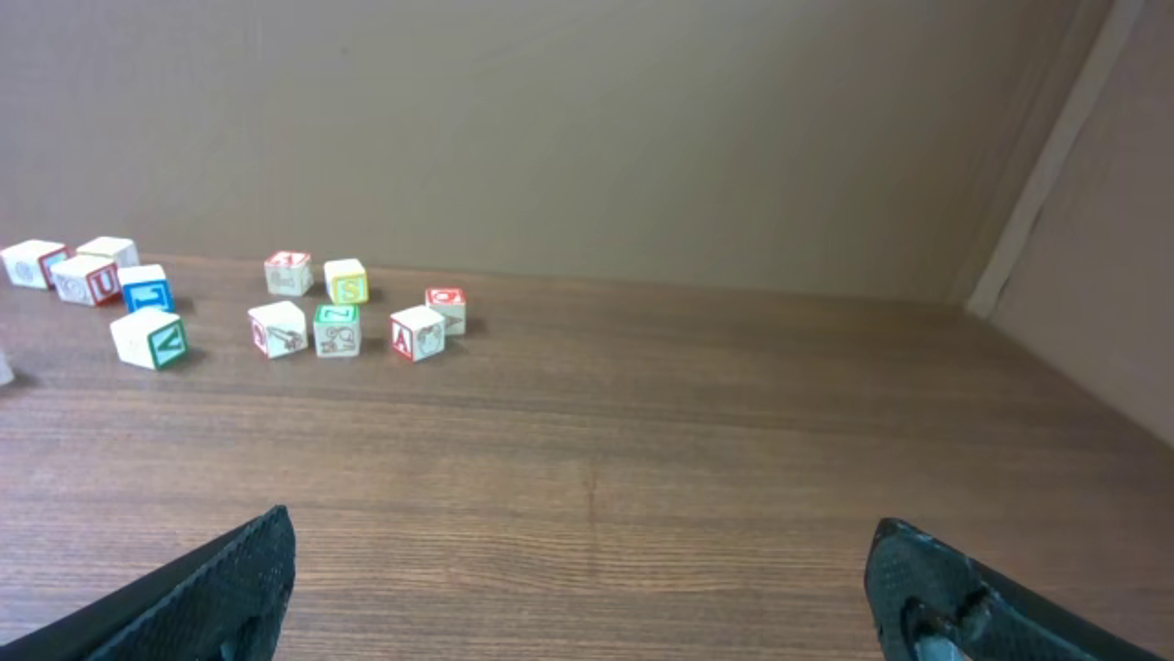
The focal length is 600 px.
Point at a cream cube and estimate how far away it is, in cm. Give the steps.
Location: (30, 257)
Endpoints: (30, 287), (36, 241)
Apparent size = sqrt((36 - 30)^2 + (287 - 241)^2) = 46 px
True size ≈ 3.8 cm
Distance = focal length * true size / apparent size = 600 * 3.8 / 46 = 49.6 cm
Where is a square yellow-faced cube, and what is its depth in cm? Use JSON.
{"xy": [349, 291], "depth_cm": 52.0}
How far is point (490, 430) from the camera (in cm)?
39.5
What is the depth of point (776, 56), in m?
0.54
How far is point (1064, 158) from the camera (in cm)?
60.2
